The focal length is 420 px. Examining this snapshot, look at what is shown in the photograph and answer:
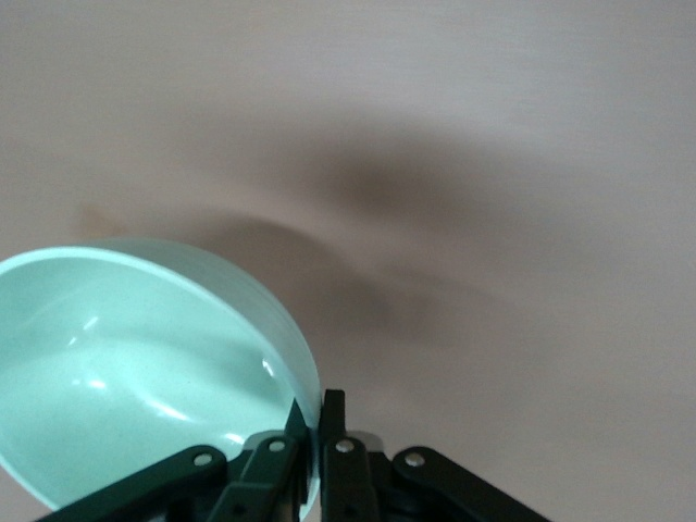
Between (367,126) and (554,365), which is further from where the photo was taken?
(554,365)

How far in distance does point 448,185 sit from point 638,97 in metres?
0.087

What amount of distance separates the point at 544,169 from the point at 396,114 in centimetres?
7.3

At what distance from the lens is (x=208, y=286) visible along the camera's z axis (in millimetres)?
122

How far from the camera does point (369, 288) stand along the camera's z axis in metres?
0.227

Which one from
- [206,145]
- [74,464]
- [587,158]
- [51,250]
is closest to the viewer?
[51,250]

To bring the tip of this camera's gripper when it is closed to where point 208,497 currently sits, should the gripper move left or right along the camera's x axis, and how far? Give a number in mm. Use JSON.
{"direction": "left", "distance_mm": 25}

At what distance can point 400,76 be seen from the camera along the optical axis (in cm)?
19.0

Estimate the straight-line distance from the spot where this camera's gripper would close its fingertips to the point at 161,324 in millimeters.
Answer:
78

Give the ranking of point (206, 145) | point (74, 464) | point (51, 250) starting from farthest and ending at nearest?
point (206, 145) → point (74, 464) → point (51, 250)

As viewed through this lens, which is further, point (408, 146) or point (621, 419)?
point (621, 419)

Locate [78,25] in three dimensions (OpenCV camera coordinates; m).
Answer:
(-0.133, -0.116, 0.204)

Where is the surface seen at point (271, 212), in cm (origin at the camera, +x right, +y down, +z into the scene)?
(-4.2, -2.6, 22.1)

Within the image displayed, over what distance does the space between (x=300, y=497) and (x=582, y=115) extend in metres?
0.189

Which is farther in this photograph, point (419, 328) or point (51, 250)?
point (419, 328)

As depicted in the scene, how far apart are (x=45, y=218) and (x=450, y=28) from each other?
24.2 cm

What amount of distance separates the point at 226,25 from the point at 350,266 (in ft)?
0.427

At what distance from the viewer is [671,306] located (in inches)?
8.10

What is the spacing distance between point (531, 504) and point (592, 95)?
23.5 centimetres

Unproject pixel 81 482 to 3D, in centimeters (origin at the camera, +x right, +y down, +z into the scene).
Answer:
(-10.7, 8.7, 16.5)

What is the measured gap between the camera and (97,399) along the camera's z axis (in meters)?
0.176

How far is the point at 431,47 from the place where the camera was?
0.185 m

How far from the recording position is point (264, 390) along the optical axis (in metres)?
0.186

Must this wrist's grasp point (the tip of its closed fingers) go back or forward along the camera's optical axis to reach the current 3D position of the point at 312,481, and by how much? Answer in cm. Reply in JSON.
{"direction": "back", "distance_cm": 2.9}

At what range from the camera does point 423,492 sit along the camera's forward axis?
3.92 inches

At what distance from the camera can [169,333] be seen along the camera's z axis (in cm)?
17.9

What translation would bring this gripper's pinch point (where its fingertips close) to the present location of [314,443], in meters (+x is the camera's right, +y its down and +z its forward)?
(-0.001, -0.003, -0.031)
